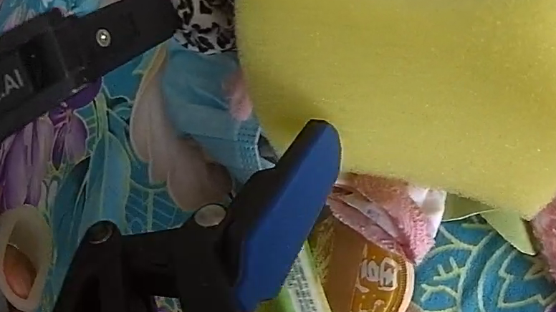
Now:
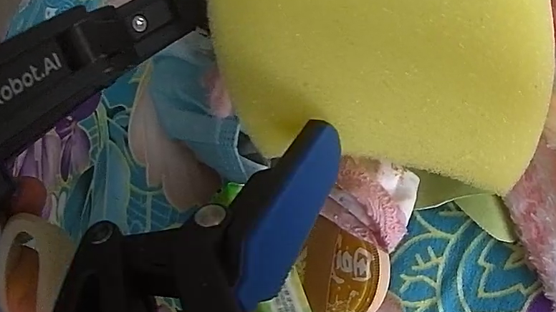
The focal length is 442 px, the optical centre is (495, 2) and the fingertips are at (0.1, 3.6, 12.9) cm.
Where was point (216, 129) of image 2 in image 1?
[235, 128]
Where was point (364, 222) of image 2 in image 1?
[392, 235]
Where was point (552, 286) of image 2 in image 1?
out of view
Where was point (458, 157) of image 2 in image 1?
[490, 184]
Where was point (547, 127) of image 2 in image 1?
out of view
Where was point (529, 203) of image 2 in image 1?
[551, 219]
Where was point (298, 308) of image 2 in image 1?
out of view
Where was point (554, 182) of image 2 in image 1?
out of view
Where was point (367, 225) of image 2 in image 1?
[395, 237]
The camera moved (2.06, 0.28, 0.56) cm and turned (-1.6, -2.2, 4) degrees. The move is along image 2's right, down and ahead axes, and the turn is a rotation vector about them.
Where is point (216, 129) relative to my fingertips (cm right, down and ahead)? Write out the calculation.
Same point in image 1: (235, 128)
Lens distortion: too large to triangulate
Estimated depth ≈ 14.9 cm
Right of the camera ≈ -11.4 cm
Down from the camera ≈ 5.2 cm
Offset = (right, down, depth) - fingertips = (-11.4, 5.2, 14.9) - (0.1, 3.6, 12.9) = (-11.5, 1.6, 2.0) cm
Between the fingers? no
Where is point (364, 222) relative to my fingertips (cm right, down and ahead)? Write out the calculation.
Same point in image 1: (392, 235)
Lens distortion: too large to triangulate
Estimated depth ≈ 12.6 cm
Right of the camera ≈ -4.2 cm
Down from the camera ≈ 7.2 cm
Offset = (right, down, depth) - fingertips = (-4.2, 7.2, 12.6) - (0.1, 3.6, 12.9) = (-4.3, 3.6, -0.3) cm
Between the fingers? no
